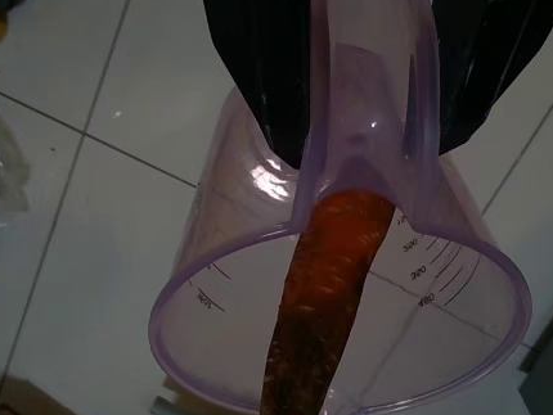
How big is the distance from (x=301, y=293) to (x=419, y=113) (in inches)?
1.51

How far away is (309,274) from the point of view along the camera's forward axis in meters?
0.089

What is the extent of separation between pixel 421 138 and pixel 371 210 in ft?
0.050

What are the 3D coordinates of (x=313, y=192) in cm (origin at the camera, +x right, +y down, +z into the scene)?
(0.6, -0.3, 8.8)

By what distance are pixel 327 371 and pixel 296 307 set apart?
19 mm

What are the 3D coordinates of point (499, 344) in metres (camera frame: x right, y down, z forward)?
(0.073, 0.045, 0.157)

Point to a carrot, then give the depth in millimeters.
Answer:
[315,324], 94 millimeters

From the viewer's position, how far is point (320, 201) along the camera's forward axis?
0.088 m

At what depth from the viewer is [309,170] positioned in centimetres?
8.8

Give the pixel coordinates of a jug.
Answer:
(454,343)

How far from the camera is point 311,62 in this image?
8.3 cm

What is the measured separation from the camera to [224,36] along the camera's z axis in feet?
0.247

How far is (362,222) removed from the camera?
3.43 inches

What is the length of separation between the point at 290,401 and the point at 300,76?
6.6 cm

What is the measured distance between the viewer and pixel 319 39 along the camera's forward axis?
0.087 meters

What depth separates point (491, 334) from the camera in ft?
0.514
